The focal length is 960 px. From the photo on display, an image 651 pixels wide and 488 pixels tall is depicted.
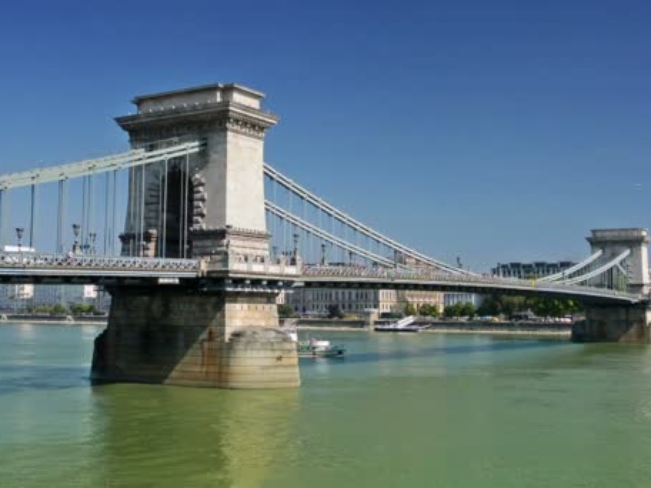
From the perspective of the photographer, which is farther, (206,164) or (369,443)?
(206,164)

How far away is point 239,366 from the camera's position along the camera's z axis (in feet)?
110

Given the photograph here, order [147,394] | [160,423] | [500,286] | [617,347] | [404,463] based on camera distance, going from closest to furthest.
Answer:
1. [404,463]
2. [160,423]
3. [147,394]
4. [500,286]
5. [617,347]

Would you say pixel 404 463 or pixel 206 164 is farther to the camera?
pixel 206 164

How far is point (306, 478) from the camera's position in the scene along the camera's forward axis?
20820mm

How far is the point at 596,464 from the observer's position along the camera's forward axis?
2272 centimetres

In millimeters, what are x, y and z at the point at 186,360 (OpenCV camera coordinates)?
(-5007, 4188, 34767)

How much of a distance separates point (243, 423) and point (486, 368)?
25804 millimetres

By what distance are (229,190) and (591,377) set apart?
20924 millimetres

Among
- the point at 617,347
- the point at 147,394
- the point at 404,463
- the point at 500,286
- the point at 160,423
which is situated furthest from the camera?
the point at 617,347

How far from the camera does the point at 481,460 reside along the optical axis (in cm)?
2307

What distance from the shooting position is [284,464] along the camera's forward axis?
72.8 ft

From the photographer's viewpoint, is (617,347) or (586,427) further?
(617,347)

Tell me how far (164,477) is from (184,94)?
19193 mm

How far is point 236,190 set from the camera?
36.3 m

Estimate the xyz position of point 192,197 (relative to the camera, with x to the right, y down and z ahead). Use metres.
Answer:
(-5.18, -1.80, 37.49)

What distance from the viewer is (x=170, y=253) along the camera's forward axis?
1517 inches

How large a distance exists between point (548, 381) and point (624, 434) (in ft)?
52.1

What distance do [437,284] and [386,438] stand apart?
27506 millimetres

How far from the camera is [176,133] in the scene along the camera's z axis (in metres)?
37.0

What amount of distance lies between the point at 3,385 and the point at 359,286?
56.0 ft

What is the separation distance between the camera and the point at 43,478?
20.6m

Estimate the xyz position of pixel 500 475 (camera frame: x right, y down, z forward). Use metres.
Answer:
(3.90, 5.17, 21.33)
